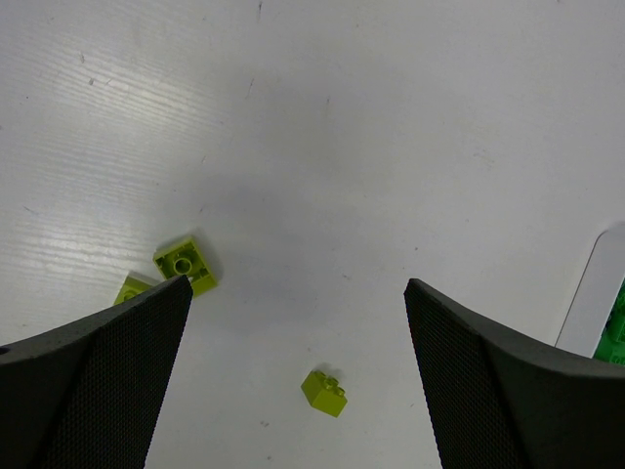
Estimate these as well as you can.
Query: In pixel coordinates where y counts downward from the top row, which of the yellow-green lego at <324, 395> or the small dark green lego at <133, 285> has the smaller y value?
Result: the small dark green lego
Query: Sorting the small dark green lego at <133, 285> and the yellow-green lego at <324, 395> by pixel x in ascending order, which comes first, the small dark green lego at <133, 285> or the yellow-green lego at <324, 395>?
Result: the small dark green lego
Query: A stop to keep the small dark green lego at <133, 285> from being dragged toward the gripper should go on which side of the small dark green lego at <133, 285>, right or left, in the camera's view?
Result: right
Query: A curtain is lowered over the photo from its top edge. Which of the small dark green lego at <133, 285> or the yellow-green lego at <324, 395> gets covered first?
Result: the small dark green lego
